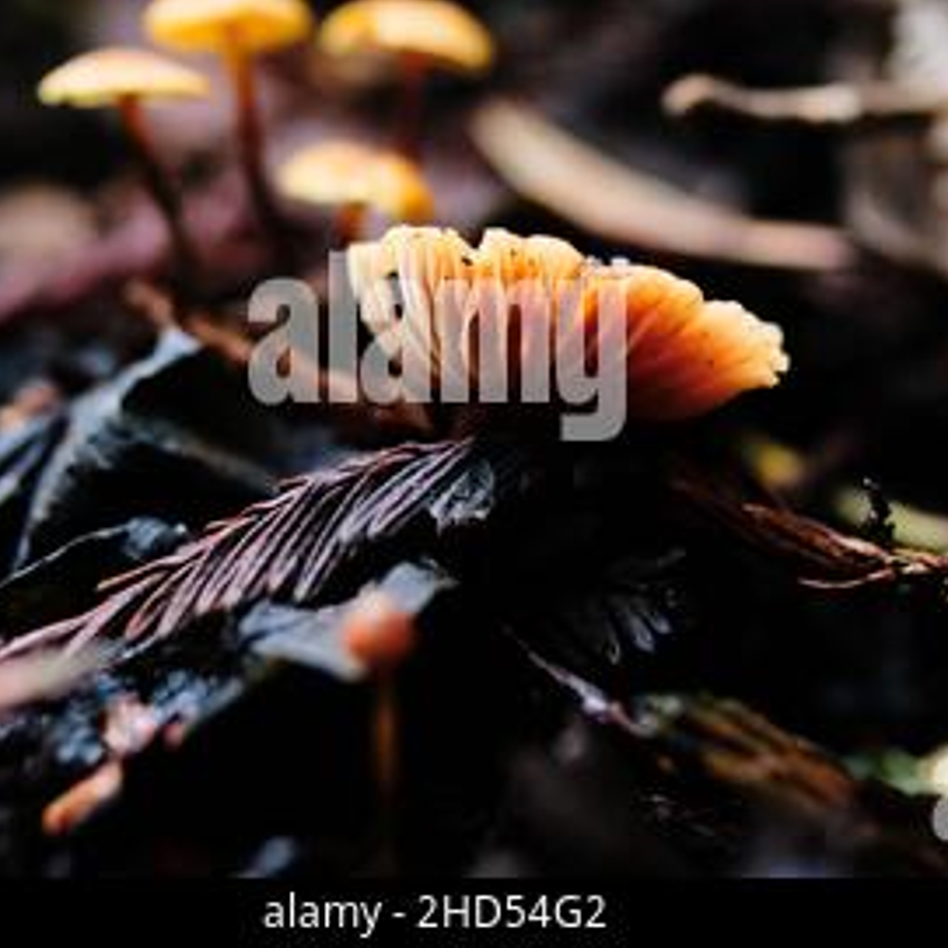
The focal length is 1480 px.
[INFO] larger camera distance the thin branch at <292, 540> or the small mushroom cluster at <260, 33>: The small mushroom cluster.
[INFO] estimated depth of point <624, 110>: 6.8in.
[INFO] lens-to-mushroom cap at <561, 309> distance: 3.6in.
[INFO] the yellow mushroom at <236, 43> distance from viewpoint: 5.2in.
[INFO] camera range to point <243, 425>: 4.3in.
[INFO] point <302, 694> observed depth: 3.4in.
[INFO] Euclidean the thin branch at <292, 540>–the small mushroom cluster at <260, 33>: 2.3in.
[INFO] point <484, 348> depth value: 3.6in.
